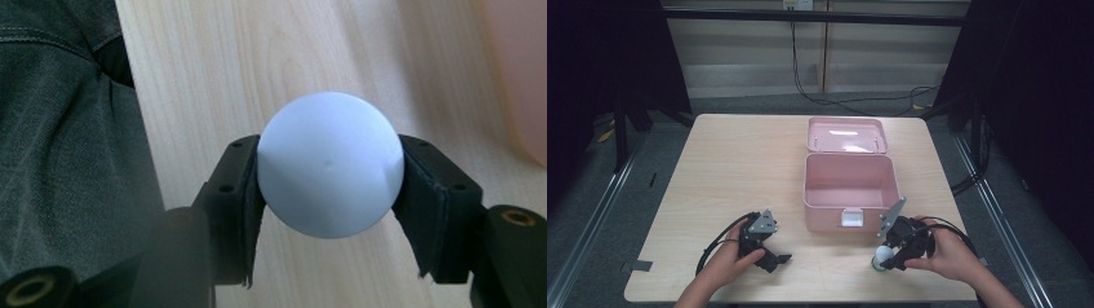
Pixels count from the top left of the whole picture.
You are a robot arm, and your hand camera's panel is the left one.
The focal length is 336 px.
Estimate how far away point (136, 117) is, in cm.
25.1
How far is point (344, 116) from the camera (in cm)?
8.8
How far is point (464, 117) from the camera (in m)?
0.145
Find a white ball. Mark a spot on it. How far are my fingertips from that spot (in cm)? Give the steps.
Where the fingertips would meet: at (323, 160), depth ≈ 11.2 cm
White ball: at (329, 165), depth ≈ 8.6 cm
Ahead = object depth - fingertip depth = 8.6 - 11.2 = -2.6 cm
Right of the fingertips ≈ -0.1 cm
Down from the fingertips ≈ 0.0 cm
Distance = √(ahead² + right² + down²) = √((-2.6)² + (-0.1)² + 0.0²) = 2.6 cm
